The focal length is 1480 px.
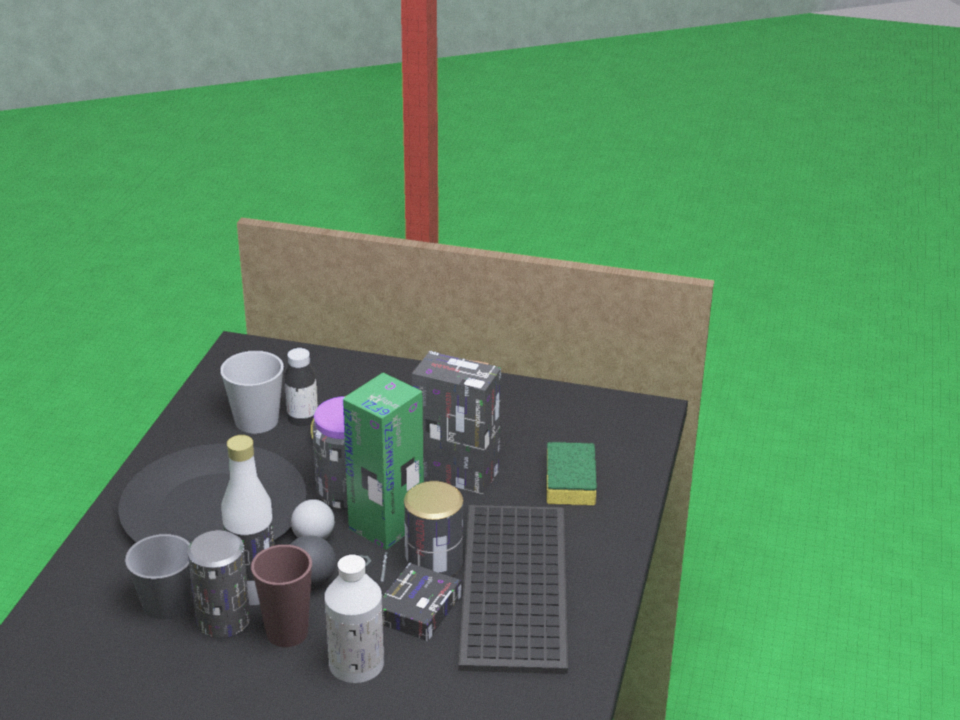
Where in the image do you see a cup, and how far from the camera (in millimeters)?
(284,592), 1737 millimeters

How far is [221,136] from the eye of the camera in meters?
4.980

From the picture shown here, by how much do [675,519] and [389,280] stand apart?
0.635m

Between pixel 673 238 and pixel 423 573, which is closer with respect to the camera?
pixel 423 573

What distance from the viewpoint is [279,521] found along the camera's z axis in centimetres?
197.7

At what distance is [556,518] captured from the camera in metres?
1.981

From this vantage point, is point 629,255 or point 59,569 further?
point 629,255

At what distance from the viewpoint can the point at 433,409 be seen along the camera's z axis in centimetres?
200.4

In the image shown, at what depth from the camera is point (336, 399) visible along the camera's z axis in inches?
78.96

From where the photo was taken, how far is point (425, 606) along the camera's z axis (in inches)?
71.59

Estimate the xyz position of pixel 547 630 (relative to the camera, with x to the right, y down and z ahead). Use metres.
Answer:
(0.082, 0.330, 1.802)

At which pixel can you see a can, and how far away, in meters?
(434, 527), 1.847 meters

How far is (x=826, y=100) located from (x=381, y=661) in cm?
398.6

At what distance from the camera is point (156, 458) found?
2.112m

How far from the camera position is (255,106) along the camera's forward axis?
5191 mm

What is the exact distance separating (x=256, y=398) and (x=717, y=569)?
1397 mm

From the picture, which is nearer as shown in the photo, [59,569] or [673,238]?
[59,569]

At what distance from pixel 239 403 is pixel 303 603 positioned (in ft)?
1.476

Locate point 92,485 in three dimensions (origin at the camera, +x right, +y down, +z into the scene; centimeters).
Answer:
(-88.9, 28.8, 339.4)
